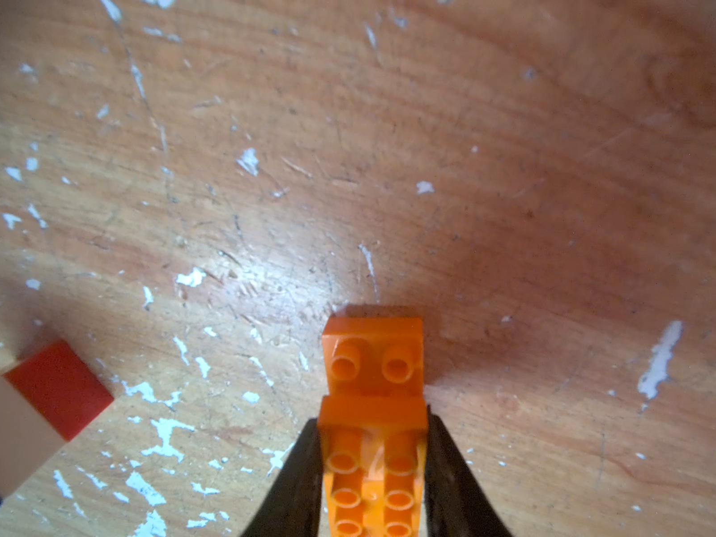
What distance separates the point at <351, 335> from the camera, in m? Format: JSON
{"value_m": 0.091}
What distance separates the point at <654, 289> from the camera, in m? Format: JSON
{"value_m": 0.081}
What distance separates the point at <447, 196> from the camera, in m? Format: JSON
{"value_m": 0.082}
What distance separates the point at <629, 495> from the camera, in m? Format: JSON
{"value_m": 0.111}
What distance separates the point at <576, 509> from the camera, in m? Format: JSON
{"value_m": 0.118}
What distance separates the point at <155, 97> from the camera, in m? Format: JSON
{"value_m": 0.085}
